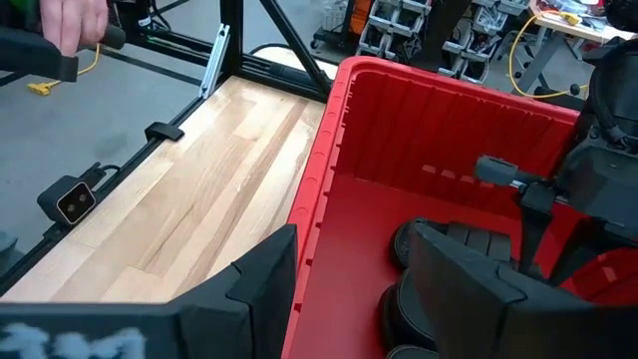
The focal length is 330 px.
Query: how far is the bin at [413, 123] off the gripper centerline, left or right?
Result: right by 12.3 cm
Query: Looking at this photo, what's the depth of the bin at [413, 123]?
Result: 46.9 cm
